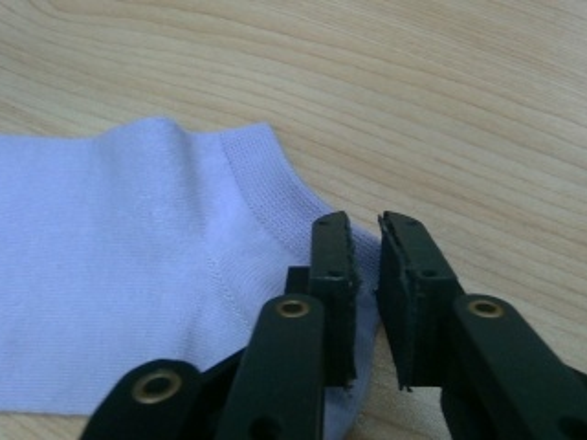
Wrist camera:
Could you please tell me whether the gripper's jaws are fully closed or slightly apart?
Slightly apart
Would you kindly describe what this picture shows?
A black two-fingered gripper is positioned over a light purple-blue knitted sock on a pale wood-grain surface.
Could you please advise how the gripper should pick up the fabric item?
Pinch a fold of the soft fabric near its edge and lift it gently.
is the sock @ (107, 255) behind the point at (210, 413) depth-wise
yes
checking depth order, the point at (101, 37) or the point at (400, 131) nearer the camera? Answer in a sentence.
Of the point at (101, 37) and the point at (400, 131), nearest the camera position is the point at (400, 131).
